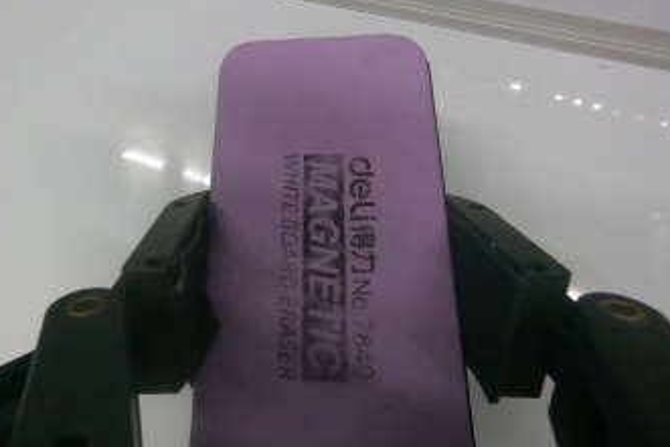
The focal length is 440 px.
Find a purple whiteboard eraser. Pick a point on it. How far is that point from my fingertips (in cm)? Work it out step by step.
Where the fingertips would meet: pixel (313, 229), depth ~ 11.2 cm
Purple whiteboard eraser: pixel (335, 365), depth ~ 7.5 cm
Forward = object depth - fingertip depth = 7.5 - 11.2 = -3.7 cm
Right of the fingertips ~ 0.1 cm
Down from the fingertips ~ 2.1 cm
Total distance = sqrt(forward**2 + right**2 + down**2) = sqrt((-3.7)**2 + 0.1**2 + 2.1**2) = 4.3 cm
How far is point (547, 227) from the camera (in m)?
0.139
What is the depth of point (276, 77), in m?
0.093
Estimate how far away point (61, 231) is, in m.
0.152
